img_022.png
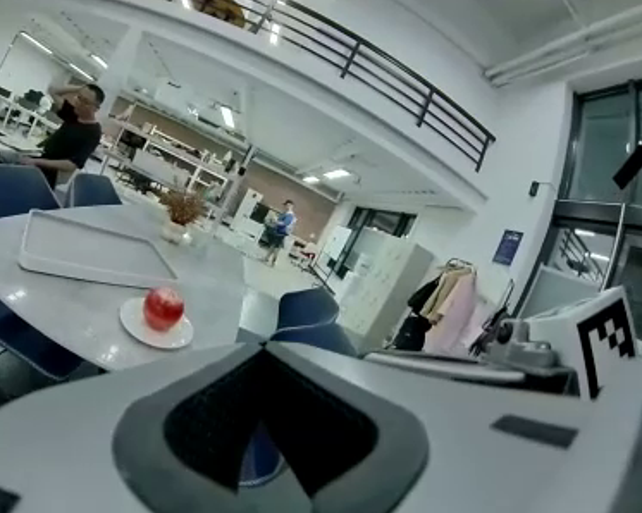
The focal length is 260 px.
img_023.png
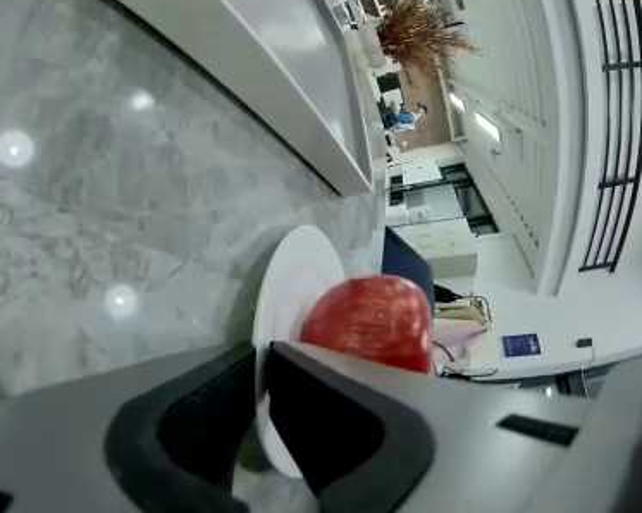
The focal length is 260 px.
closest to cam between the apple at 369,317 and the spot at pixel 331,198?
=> The apple at 369,317.
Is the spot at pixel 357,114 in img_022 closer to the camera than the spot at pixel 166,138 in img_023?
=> No.
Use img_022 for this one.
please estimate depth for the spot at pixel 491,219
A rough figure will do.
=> ~3.6 m.
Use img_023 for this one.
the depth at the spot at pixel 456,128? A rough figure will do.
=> ~5.3 m.
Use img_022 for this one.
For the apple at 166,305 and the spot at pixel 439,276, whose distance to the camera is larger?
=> The spot at pixel 439,276.
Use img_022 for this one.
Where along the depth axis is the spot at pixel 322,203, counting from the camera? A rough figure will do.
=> ~6.0 m.
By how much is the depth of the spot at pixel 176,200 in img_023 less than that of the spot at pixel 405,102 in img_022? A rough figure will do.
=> 3.3 m.
